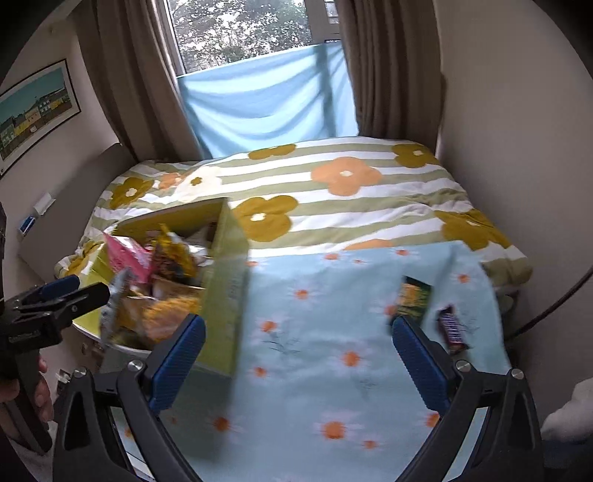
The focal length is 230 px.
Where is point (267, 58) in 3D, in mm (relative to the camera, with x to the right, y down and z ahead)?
(-172, -1175, 989)

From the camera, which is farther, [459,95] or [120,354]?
[459,95]

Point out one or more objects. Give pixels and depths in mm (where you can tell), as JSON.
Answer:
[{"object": "dark green rectangular sachet", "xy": [413, 296], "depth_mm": 308}, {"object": "window", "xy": [241, 31]}]

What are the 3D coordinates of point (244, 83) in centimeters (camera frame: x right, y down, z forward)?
(-32.1, -105.4, 110.8)

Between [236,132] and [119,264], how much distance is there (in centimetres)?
135.4

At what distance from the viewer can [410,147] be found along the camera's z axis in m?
0.964

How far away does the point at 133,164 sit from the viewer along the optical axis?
126.6 centimetres

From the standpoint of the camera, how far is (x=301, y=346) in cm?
30.0

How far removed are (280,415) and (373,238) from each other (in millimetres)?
515

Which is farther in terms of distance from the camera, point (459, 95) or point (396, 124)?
point (396, 124)

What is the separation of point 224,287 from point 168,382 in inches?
9.07

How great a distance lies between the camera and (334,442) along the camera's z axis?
0.202m

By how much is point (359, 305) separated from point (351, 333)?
0.046 meters

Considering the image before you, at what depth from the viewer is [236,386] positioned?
0.887 feet

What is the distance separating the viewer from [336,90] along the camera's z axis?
112.8cm

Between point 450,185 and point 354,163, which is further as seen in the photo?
point 354,163

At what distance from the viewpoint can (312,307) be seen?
33.8cm

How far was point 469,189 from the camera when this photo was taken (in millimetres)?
845
